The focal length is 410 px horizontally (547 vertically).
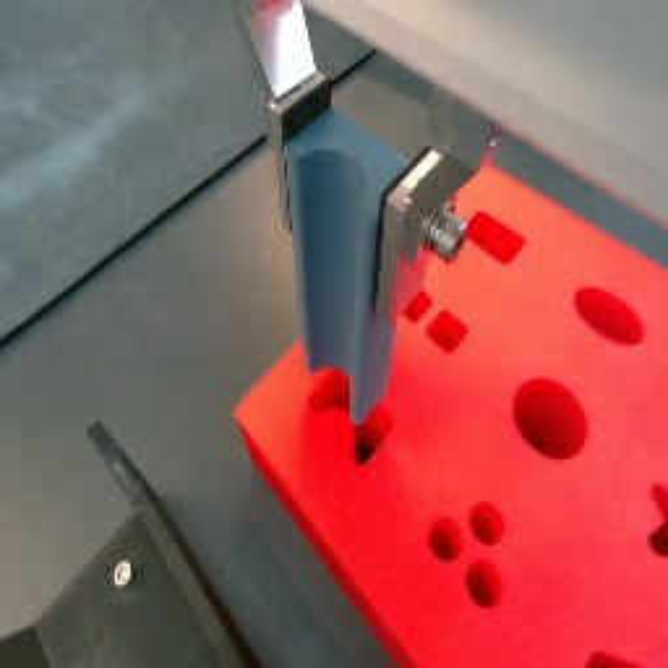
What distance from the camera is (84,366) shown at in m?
0.30

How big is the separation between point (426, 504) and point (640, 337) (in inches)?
5.76

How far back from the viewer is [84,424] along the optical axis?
278 mm

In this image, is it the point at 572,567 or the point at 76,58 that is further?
the point at 76,58

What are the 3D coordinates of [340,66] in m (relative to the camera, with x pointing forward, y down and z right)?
(0.458, -0.227, 0.016)

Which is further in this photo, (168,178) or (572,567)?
(168,178)

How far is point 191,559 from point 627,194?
0.683 feet

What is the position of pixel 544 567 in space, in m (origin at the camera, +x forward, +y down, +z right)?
(0.172, 0.075, 0.093)

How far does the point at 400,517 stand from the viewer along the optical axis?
186 mm

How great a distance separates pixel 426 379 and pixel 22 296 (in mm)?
313

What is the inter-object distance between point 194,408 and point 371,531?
0.484 ft

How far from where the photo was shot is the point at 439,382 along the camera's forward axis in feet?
0.71

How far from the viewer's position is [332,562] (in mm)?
198

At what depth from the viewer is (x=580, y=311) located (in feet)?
0.81

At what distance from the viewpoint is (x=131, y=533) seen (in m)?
0.23

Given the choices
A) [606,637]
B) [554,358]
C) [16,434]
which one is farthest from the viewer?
[16,434]

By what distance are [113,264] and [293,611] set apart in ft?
0.86

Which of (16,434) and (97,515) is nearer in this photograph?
(97,515)

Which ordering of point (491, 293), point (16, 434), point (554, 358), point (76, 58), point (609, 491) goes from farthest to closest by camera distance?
point (76, 58), point (16, 434), point (491, 293), point (554, 358), point (609, 491)

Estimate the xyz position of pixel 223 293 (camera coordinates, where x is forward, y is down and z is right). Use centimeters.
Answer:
(32.3, -2.4, -8.2)

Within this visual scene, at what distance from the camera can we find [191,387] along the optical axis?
0.28 metres

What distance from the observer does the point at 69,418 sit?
11.03 inches

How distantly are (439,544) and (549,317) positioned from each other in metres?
0.12
